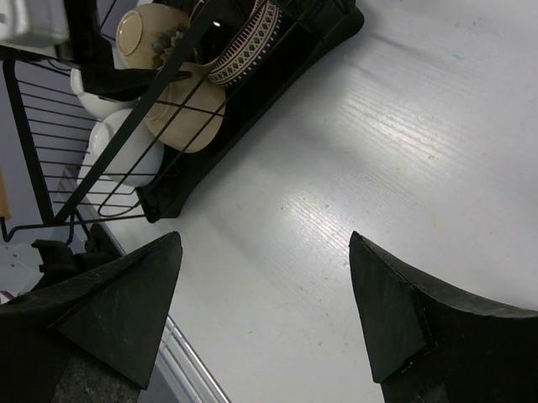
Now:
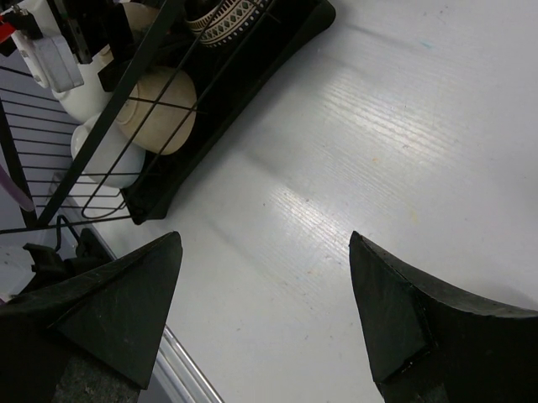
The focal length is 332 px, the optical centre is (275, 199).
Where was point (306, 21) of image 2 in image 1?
[335, 27]
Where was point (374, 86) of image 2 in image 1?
[401, 95]
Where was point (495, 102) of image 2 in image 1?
[527, 117]
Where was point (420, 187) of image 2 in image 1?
[445, 199]
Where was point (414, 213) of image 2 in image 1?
[438, 225]
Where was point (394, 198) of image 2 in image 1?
[417, 208]
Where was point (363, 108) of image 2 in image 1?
[389, 117]
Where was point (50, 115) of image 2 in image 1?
[68, 109]
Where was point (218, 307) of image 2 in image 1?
[231, 309]
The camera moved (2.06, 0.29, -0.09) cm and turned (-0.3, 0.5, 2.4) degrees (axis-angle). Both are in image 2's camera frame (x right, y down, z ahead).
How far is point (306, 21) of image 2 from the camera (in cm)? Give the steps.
Same point in image 1: (335, 27)
Lens distortion: small
With the camera's turn undone = (335, 27) rotated by (0.3, -0.5, -2.4) degrees = (325, 23)
Disparity in x = 325 - 306 = 19 px
Pixels from centre = 325 - 275 = 50 px
Depth = (focal length * move right - pixels from centre * move ahead) / disparity = (332 * 2.06 - 50 * (-0.09)) / 19 = (683.92 - (-4.5)) / 19 = 688.42 / 19 = 36.2 cm
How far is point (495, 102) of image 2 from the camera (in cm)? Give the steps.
Same point in image 1: (527, 117)
Lens distortion: small
With the camera's turn undone = (527, 117) rotated by (0.3, -0.5, -2.4) degrees = (519, 105)
Disparity in x = 519 - 495 = 24 px
Pixels from centre = 519 - 275 = 244 px
Depth = (focal length * move right - pixels from centre * move ahead) / disparity = (332 * 2.06 - 244 * (-0.09)) / 24 = (683.92 - (-21.96)) / 24 = 705.88 / 24 = 29.4 cm
